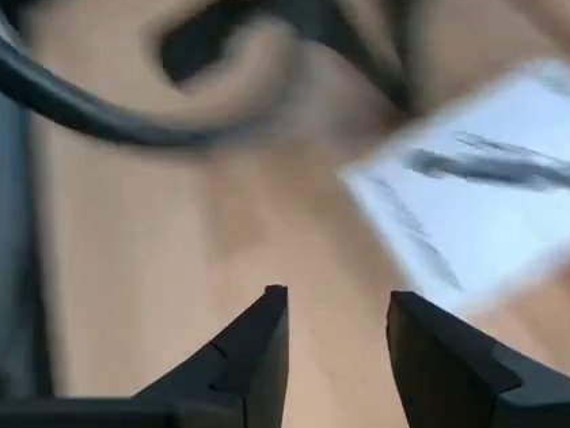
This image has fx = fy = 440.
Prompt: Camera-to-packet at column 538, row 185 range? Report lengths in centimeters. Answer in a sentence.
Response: The depth of the packet at column 538, row 185 is 19.7 cm.

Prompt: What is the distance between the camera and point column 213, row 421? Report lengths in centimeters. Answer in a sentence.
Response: From the viewpoint of this photo, point column 213, row 421 is 4.5 cm away.

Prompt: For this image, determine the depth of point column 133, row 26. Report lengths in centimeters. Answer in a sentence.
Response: The camera's distance to point column 133, row 26 comes out to 38.4 cm.

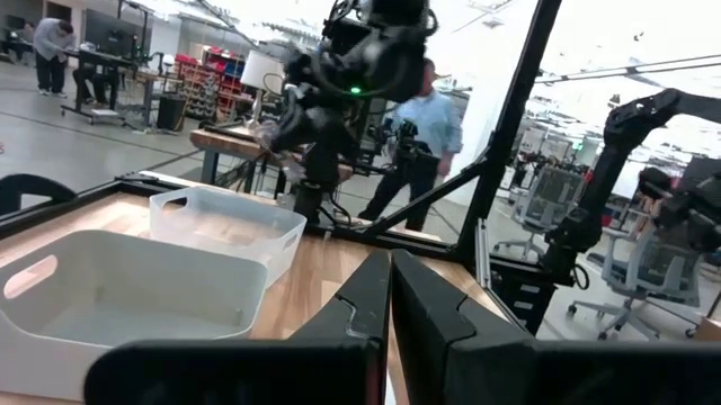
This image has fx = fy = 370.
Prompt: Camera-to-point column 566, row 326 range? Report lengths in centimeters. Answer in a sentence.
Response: The depth of point column 566, row 326 is 261.5 cm.

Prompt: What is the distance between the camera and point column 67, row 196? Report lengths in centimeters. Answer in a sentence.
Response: From the viewpoint of this photo, point column 67, row 196 is 55.8 cm away.

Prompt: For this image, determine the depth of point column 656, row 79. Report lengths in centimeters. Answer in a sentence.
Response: The camera's distance to point column 656, row 79 comes out to 369.6 cm.

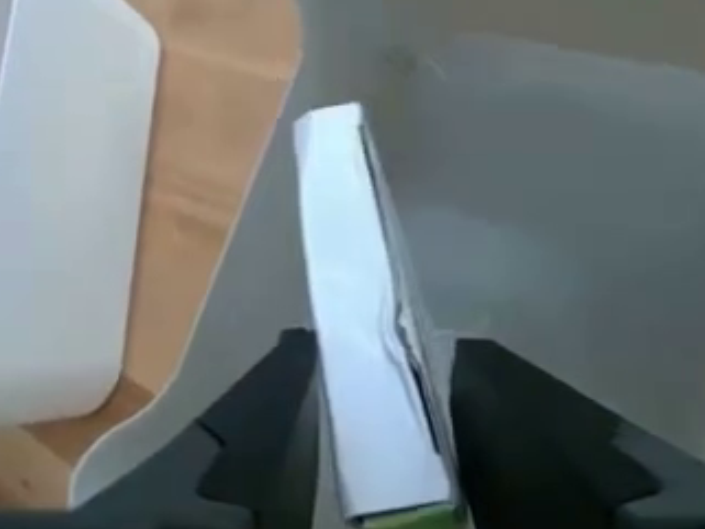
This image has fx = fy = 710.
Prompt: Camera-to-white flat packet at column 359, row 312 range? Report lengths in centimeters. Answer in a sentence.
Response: The depth of the white flat packet at column 359, row 312 is 10.0 cm.

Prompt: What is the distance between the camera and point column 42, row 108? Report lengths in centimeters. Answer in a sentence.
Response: From the viewpoint of this photo, point column 42, row 108 is 24.5 cm away.

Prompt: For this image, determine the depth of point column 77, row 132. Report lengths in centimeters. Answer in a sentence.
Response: The camera's distance to point column 77, row 132 comes out to 26.3 cm.

